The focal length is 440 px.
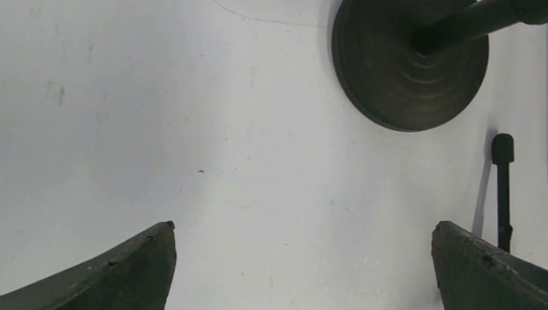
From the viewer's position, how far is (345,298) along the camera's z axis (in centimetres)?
28.7

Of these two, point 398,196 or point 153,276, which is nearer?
point 153,276

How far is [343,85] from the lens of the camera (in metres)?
0.280

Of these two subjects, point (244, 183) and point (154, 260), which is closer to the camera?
point (154, 260)

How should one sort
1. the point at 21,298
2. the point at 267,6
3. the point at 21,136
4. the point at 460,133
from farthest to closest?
the point at 460,133 → the point at 267,6 → the point at 21,136 → the point at 21,298

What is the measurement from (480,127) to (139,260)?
0.876ft

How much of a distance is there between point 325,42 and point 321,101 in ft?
0.125

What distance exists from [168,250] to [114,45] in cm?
15.6

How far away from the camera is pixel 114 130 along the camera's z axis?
0.257 metres

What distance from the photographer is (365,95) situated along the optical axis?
0.273 m

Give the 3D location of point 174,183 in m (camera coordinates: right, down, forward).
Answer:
(-0.058, 0.017, 0.264)

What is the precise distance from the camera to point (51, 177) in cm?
25.1

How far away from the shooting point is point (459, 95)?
0.286 metres

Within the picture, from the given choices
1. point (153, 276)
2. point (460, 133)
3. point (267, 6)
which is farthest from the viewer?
point (460, 133)

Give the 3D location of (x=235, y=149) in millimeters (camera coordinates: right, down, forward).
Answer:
(-23, -3, 270)

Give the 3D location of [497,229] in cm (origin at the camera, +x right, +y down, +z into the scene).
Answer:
(16.0, 5.3, 29.7)

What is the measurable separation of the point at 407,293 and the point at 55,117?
0.249 meters

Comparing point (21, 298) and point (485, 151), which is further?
point (485, 151)

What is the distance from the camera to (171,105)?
0.861 ft

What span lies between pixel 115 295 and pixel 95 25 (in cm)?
19.3

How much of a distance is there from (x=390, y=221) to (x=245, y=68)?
139 mm

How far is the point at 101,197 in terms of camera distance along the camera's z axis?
0.839 ft

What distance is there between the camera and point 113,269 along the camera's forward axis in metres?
0.103
